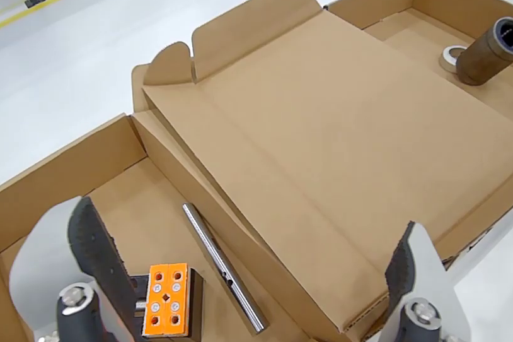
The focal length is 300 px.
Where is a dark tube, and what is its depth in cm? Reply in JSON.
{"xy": [494, 49], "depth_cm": 33.9}
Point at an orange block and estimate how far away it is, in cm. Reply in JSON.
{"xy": [166, 301], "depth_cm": 23.6}
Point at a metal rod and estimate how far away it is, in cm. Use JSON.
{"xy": [226, 269], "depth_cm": 28.5}
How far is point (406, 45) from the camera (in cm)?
45.1
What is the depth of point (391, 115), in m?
0.301
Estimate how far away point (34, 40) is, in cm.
186.4
